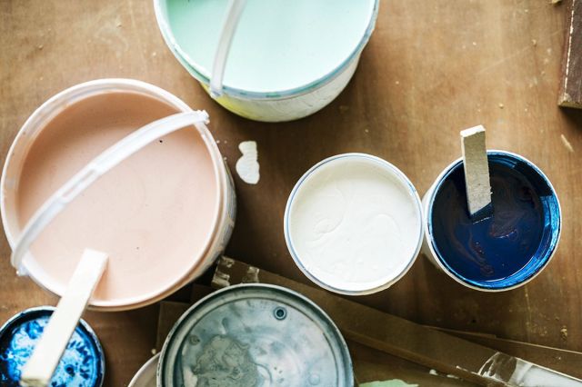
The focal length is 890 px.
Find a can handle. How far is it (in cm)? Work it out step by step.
Position in the image: (95, 173)
Edges: (10, 257), (199, 110)
Apparent size = √((199 - 10)² + (257 - 110)²) = 239 px
True size ≈ 16.4 cm
Distance = focal length · true size / apparent size = 890 · 16.4 / 239 = 61.1 cm
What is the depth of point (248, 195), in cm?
73.4
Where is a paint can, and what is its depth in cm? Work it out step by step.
Position in the image: (353, 224)
Edges: (342, 155), (366, 293)
Apparent size = √((366 - 342)² + (293 - 155)²) = 140 px
True size ≈ 10.9 cm
Distance = focal length · true size / apparent size = 890 · 10.9 / 140 = 69.3 cm
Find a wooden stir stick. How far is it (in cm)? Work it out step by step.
Position in the image: (476, 173)
Edges: (472, 127), (480, 219)
Apparent size = √((480 - 472)² + (219 - 127)²) = 92 px
True size ≈ 6.9 cm
Distance = focal length · true size / apparent size = 890 · 6.9 / 92 = 66.8 cm
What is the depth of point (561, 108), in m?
0.73
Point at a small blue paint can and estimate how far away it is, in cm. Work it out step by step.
Position in the image: (496, 233)
Edges: (424, 252), (556, 199)
Apparent size = √((556 - 424)² + (252 - 199)²) = 142 px
True size ≈ 11.0 cm
Distance = focal length · true size / apparent size = 890 · 11.0 / 142 = 68.9 cm
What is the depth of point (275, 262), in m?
0.73
